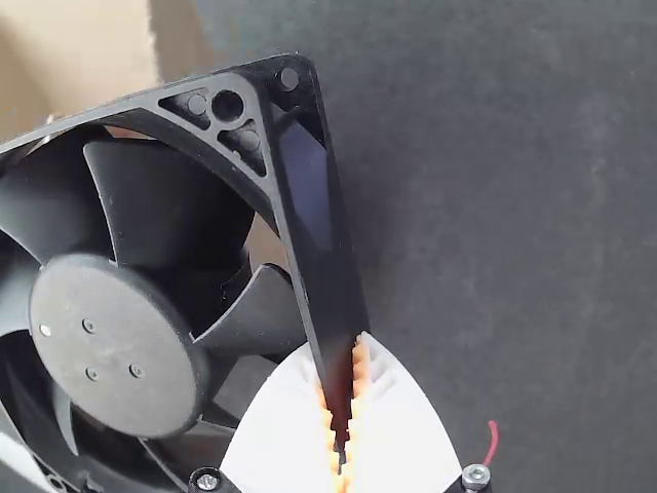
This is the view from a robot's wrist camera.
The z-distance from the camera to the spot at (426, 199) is 14 in.
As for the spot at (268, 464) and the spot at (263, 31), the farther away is the spot at (263, 31).
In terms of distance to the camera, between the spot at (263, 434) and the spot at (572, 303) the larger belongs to the spot at (572, 303).
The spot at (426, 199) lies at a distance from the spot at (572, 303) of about 4 in.
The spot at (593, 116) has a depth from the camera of 12 in.
